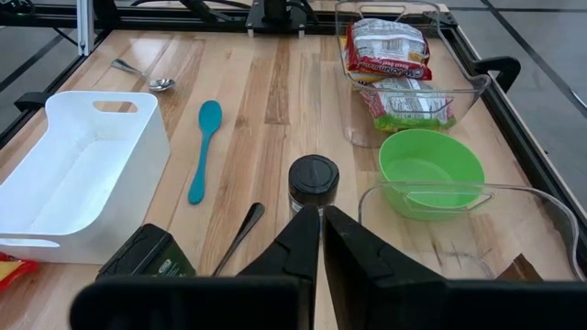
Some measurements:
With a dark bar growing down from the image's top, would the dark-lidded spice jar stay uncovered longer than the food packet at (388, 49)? Yes
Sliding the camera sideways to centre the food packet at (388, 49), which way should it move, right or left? Right
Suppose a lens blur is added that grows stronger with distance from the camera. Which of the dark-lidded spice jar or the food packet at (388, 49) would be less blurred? The dark-lidded spice jar
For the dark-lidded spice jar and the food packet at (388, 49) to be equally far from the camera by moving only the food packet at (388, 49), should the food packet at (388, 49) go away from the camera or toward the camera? Toward the camera
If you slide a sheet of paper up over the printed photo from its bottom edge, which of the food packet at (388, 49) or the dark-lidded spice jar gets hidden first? The dark-lidded spice jar
